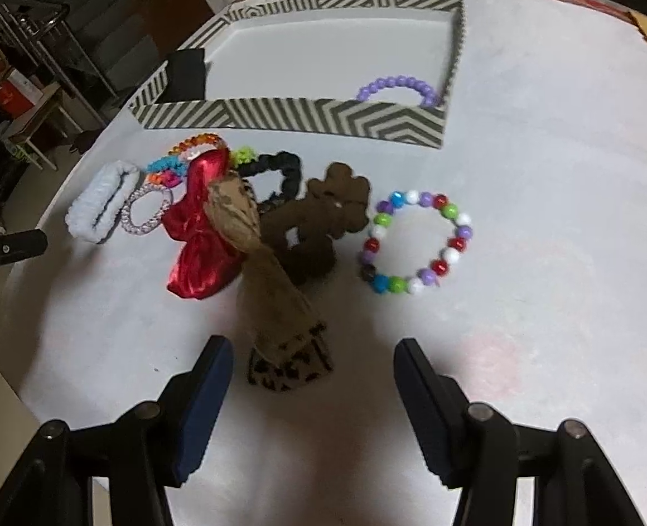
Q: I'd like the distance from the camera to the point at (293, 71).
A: About 31cm.
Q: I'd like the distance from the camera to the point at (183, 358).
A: About 20cm.
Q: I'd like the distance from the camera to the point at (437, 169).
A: About 22cm.
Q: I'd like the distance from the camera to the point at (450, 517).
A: About 12cm.
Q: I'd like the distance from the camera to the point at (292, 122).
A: About 25cm.
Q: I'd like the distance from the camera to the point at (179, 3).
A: About 84cm.
